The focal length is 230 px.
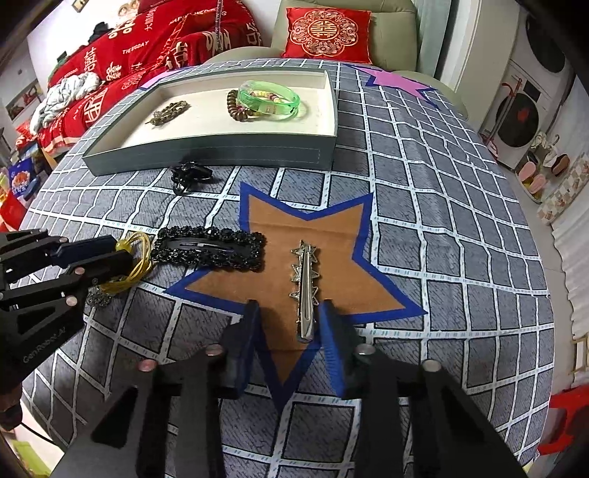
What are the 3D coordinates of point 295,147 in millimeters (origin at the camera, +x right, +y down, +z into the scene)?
(6, -82, 166)

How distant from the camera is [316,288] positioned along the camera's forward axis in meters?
0.134

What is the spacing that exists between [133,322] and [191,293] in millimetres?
49

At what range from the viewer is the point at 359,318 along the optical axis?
0.125 meters

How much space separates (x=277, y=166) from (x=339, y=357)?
0.160 metres

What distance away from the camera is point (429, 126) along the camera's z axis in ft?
0.810

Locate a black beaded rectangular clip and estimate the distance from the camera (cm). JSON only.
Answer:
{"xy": [209, 250], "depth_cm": 14.2}

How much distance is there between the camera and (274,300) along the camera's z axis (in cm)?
13.1

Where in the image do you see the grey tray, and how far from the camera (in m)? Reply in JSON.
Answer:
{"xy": [220, 150], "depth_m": 0.173}

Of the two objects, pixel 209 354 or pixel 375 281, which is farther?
pixel 375 281

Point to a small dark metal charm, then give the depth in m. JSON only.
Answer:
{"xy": [98, 298], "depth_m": 0.126}

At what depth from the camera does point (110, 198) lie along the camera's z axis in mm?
174

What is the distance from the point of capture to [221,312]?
128 millimetres

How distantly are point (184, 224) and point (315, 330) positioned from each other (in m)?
0.120

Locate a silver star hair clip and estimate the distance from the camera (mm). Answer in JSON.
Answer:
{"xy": [305, 290], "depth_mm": 129}

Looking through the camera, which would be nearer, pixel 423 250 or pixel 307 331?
pixel 307 331

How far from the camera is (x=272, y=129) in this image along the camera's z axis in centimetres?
21.4

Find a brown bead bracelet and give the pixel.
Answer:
(235, 107)

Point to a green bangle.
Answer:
(268, 99)

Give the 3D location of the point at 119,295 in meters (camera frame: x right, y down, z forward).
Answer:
(-0.124, 0.032, 0.129)

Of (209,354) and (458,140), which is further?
(458,140)

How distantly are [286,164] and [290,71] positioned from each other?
8.27 inches

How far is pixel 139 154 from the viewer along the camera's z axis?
172 mm
